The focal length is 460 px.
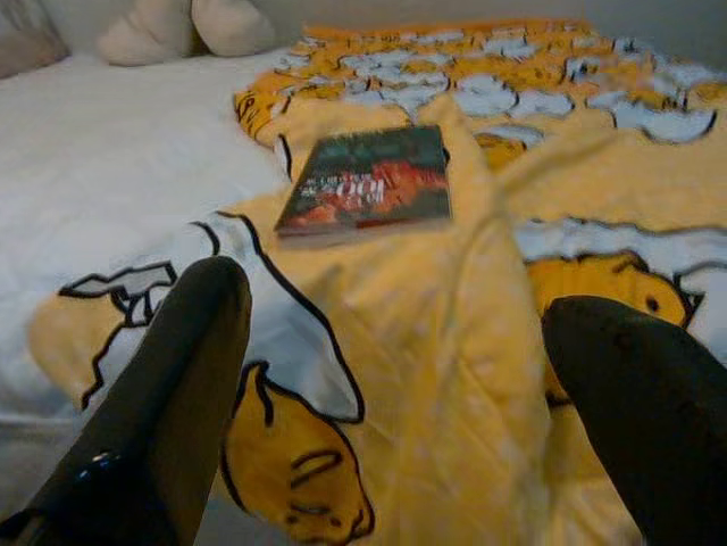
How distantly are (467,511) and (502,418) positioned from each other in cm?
5.8

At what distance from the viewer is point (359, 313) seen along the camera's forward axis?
0.993 feet

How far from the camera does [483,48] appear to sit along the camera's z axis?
1035 millimetres

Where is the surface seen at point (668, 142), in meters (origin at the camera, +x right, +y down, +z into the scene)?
(0.323, -0.137, 0.477)

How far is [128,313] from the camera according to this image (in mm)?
345

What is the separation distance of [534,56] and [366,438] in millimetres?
887

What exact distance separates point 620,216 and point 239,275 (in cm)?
36.8

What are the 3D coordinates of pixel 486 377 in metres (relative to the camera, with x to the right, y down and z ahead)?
(0.073, 0.060, 0.266)

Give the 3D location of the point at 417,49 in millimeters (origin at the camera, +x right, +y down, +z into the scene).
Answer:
(132, -527, 1077)

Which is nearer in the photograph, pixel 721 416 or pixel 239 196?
pixel 721 416

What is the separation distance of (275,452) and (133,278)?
17.5 cm

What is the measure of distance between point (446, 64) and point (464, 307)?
2.590 ft

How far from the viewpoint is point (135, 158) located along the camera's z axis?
0.620 metres

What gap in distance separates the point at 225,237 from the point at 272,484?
19.5cm

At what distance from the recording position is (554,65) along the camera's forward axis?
2.730ft

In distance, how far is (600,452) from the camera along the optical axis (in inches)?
3.36

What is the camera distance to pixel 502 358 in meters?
0.267

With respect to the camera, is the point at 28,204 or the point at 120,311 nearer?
the point at 120,311

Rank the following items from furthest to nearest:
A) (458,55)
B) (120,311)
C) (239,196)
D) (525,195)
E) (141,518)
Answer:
1. (458,55)
2. (239,196)
3. (525,195)
4. (120,311)
5. (141,518)

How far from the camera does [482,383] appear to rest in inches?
10.49

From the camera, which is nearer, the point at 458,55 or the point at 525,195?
the point at 525,195

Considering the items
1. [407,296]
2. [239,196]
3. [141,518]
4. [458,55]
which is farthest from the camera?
[458,55]

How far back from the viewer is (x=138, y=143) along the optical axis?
0.669m
